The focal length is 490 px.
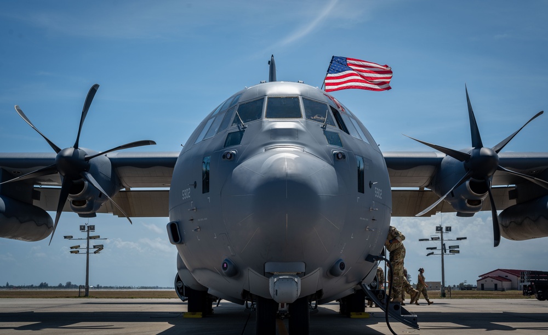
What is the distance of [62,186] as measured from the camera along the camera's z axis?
41.4ft

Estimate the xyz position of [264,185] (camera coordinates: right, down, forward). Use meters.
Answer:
(-0.11, 0.23, 6.14)

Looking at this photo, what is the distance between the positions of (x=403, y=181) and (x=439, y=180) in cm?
156

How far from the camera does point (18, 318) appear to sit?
1378 cm

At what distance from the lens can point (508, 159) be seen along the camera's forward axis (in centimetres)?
1428

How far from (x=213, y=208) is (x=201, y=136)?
7.78ft

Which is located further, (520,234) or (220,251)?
(520,234)

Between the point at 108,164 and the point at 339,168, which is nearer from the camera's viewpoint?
the point at 339,168

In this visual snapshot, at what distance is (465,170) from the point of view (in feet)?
41.0

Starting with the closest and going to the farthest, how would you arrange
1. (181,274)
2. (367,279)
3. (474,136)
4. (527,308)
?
(367,279) → (181,274) → (474,136) → (527,308)

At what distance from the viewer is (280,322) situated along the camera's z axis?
12.2 metres

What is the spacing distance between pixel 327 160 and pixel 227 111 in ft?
8.65

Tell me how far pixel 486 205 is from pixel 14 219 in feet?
51.4

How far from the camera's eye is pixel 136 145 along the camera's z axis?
1268 centimetres

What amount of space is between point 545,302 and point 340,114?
22.3 metres

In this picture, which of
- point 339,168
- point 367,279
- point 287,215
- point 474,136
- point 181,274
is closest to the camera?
point 287,215

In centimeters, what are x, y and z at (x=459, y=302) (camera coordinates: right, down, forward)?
(935, 679, 2478)

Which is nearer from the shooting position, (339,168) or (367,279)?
(339,168)

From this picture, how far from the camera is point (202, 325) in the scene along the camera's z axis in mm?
11297

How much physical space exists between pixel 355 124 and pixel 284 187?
365 centimetres

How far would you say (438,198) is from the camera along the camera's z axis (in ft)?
57.5

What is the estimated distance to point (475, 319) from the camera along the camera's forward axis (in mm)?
13625

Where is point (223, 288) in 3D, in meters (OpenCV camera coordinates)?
(-0.79, 1.90, 7.70)
